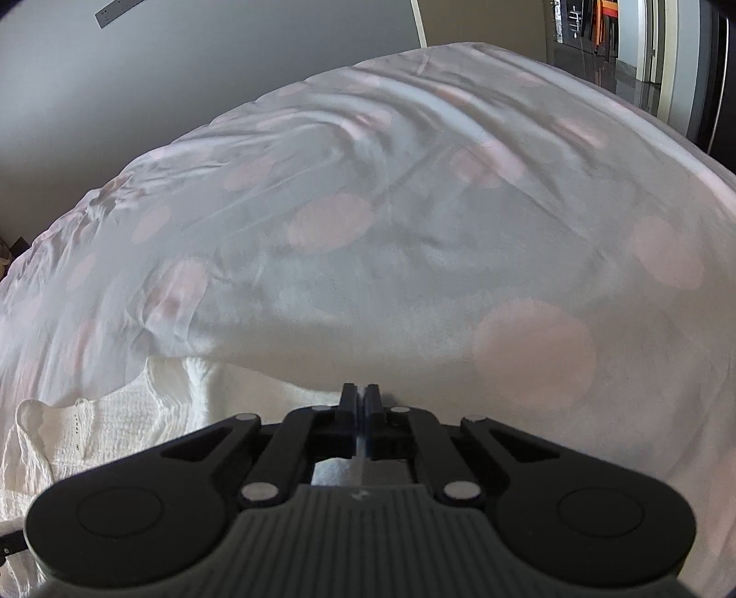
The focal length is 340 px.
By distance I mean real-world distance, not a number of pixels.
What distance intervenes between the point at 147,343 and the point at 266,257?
5.04 inches

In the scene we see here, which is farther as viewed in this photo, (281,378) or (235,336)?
(235,336)

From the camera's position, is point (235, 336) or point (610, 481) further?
point (235, 336)

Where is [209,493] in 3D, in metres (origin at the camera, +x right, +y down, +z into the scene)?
(-0.028, 0.034, 0.052)

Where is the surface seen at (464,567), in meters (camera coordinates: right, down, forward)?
(0.015, 0.037, 0.038)

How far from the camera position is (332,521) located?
0.05 m

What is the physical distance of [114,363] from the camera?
9.86 inches

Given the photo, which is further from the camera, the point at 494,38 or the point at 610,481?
the point at 494,38

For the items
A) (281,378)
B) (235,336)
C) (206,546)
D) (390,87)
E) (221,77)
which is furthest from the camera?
(221,77)

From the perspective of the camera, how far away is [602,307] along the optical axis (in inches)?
6.85

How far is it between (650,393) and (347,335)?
186 mm

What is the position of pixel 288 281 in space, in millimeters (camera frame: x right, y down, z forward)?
(-54, -20, 246)

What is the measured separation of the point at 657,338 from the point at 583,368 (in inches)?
2.40

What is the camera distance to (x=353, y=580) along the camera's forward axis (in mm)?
36

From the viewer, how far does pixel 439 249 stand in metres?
0.23

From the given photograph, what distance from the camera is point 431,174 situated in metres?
0.28

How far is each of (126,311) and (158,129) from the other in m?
1.31

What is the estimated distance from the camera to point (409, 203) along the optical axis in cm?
26.3

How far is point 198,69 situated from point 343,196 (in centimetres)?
129.7

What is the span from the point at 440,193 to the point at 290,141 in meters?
0.24

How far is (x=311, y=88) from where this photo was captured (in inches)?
21.32

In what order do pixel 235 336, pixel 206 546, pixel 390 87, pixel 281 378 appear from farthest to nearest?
pixel 390 87, pixel 235 336, pixel 281 378, pixel 206 546

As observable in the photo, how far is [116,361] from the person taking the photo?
0.824ft
